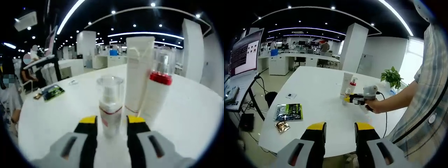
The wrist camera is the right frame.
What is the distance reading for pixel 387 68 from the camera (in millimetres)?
2272

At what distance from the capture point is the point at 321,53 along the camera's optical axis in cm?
319.4

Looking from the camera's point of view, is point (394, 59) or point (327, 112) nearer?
point (327, 112)

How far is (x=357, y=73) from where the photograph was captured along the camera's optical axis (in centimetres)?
383.1

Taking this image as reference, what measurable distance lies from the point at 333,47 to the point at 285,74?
448.6cm

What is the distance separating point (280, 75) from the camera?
2.025m

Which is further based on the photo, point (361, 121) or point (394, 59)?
point (394, 59)

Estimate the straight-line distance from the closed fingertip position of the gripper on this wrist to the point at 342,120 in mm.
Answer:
256

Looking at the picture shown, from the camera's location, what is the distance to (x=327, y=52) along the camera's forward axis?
3.373 m

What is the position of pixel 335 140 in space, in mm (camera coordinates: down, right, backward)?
(212, -16, -246)

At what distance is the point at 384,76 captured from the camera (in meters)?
1.030

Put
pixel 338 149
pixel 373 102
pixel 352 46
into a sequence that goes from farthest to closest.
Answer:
pixel 352 46
pixel 373 102
pixel 338 149

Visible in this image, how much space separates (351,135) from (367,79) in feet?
3.502

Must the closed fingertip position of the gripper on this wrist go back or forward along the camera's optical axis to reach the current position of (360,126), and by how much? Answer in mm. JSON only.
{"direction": "back", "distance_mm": 36}

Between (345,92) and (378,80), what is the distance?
122.7cm

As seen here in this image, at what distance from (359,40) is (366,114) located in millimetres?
2876

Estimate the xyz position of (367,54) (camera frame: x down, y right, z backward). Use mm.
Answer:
(-1626, 1341, -3112)

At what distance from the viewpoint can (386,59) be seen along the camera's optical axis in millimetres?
2275

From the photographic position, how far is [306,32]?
4226 mm

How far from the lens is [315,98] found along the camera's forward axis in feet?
1.502

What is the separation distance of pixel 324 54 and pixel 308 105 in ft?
11.274

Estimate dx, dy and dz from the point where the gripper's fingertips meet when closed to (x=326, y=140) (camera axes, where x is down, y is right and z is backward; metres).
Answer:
(0.156, -0.048, -0.115)

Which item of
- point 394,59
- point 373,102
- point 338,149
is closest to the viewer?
point 338,149

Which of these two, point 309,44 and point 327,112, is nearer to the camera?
point 327,112

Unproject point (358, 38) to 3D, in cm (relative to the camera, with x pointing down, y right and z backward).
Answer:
(-194.0, 72.6, -230.9)

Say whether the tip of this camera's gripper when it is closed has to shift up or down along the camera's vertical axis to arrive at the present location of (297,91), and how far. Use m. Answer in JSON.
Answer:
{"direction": "up", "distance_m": 0.030}

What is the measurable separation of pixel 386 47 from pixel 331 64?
9.923 ft
